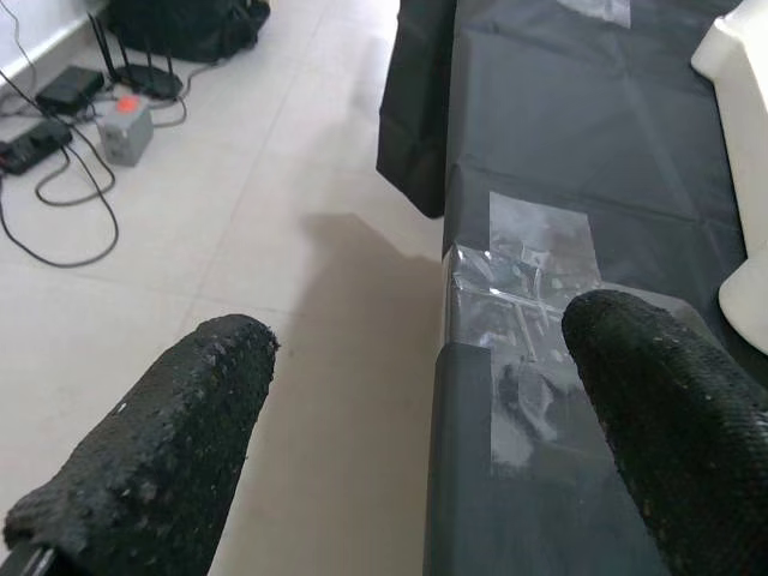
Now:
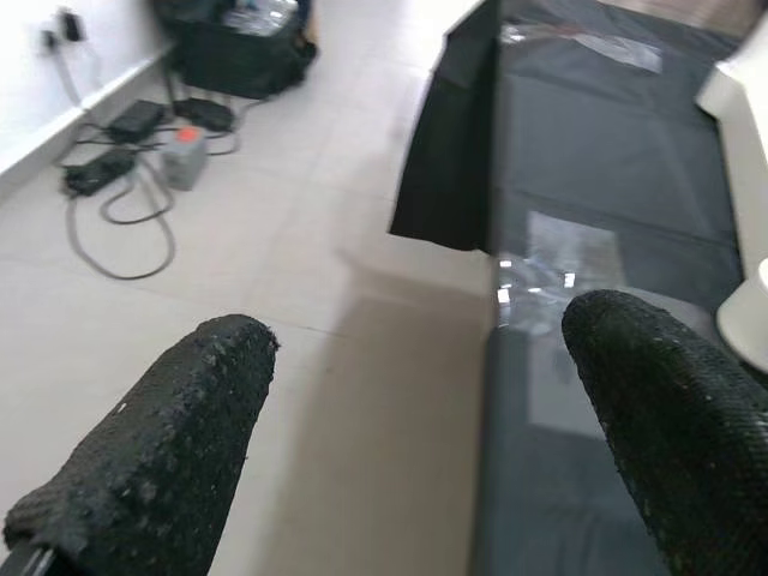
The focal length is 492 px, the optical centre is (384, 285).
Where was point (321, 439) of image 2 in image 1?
[285, 428]
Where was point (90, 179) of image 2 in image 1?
[20, 156]
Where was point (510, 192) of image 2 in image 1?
[467, 170]
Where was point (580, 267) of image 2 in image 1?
[549, 258]
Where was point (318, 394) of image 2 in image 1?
[281, 380]
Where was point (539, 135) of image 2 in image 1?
[500, 101]
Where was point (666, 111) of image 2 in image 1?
[639, 70]
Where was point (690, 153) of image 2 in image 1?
[666, 118]
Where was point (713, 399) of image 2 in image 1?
on the gripper
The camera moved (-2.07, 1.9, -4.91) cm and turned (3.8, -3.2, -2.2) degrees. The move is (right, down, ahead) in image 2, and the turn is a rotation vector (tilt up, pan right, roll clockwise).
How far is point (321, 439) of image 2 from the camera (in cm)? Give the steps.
In image 1: (285, 428)
Lens distortion: small
With the camera's turn undone = (285, 428) rotated by (-3.8, 3.2, 2.2) degrees = (305, 459)
Disparity in y = 459 - 439 = 20 px
Pixels from centre = 459 - 285 = 174 px
Depth = (focal length * move down - pixels from centre * move ahead) / disparity = (492 * 1.9 - 174 * (-4.91)) / 20 = (934.8 - (-854.34)) / 20 = 1789.14 / 20 = 89.5 cm
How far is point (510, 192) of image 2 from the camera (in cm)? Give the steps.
In image 1: (467, 170)
Lens distortion: small
With the camera's turn undone = (467, 170) rotated by (-3.8, 3.2, 2.2) degrees = (498, 207)
Disparity in y = 207 - 192 = 15 px
Pixels from centre = 207 - 285 = -78 px
Depth = (focal length * move down - pixels from centre * move ahead) / disparity = (492 * 1.9 - (-78) * (-4.91)) / 15 = (934.8 - 382.98) / 15 = 551.82 / 15 = 36.8 cm
